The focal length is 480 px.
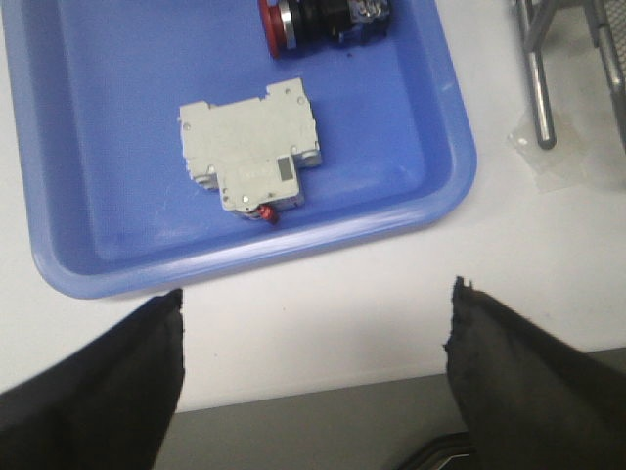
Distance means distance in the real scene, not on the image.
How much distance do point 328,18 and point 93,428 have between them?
26.4cm

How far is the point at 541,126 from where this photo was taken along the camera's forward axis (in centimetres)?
29.0

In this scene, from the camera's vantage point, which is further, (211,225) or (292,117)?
(211,225)

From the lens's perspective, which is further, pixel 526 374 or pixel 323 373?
pixel 323 373

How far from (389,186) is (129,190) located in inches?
6.56

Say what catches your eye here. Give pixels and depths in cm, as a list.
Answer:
- white block (249, 147): 27.2 cm

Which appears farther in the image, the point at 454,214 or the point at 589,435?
the point at 454,214

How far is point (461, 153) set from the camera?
10.64 inches

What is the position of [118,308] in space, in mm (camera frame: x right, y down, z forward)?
(-123, 60, 304)

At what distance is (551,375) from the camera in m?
0.076

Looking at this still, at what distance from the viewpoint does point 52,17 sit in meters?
0.327

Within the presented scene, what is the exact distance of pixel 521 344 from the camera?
84mm

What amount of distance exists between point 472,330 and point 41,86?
1.008ft

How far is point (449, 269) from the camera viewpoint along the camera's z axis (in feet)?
0.953

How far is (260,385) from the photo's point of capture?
289 mm

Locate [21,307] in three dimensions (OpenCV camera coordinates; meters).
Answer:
(-0.187, 0.060, 0.310)

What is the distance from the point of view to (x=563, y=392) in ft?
0.239

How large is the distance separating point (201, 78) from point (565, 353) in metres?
0.289
